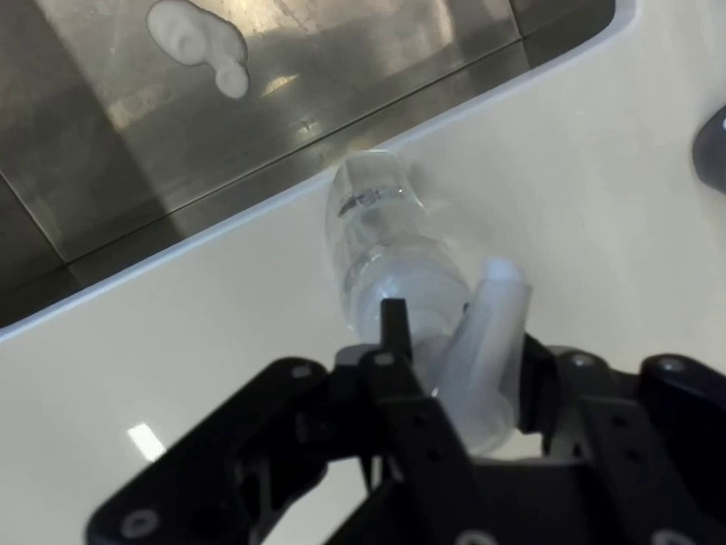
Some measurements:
**Is the spot at pixel (x=695, y=353) in excess of 67 centimeters from the lens? Return a boolean.**
False

**Is the spot at pixel (x=673, y=31) in excess of 14 centimeters from the lens? Return a boolean.**
True

**Is the spot at pixel (x=105, y=187) in excess of 100 centimeters from the lens? Return a boolean.**
False

**Is the spot at pixel (x=191, y=85) in excess of 30 centimeters from the lens? Return a boolean.**
True

**Is the spot at pixel (x=236, y=446) in excess of 5 centimeters from the lens? Return a boolean.**
True

**Is the spot at pixel (x=64, y=487) in excess of 60 centimeters from the lens? Return a boolean.**
False

